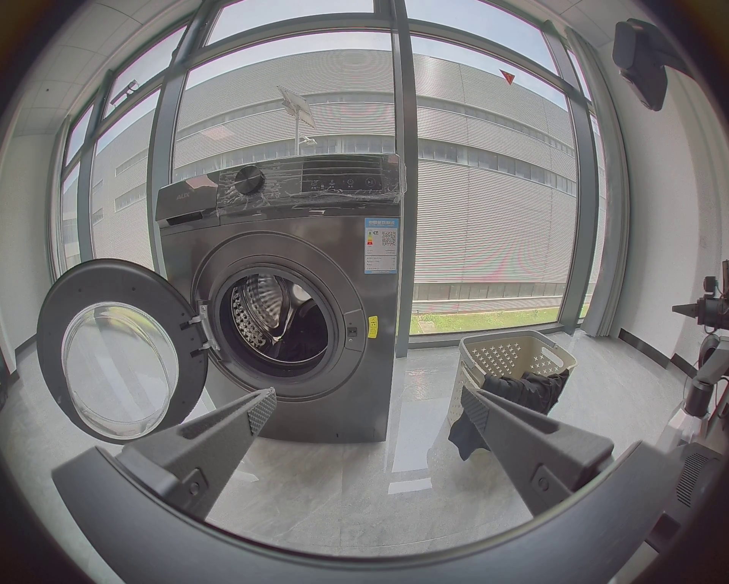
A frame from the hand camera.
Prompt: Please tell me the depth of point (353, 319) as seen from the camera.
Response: About 17.2 in.

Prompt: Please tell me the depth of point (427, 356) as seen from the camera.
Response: About 42.7 in.

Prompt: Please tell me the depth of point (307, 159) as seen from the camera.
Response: About 12.9 in.

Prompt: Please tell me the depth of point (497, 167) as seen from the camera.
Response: About 34.8 in.

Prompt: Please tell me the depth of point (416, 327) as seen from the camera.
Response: About 46.7 in.

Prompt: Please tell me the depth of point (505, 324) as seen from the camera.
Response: About 48.4 in.

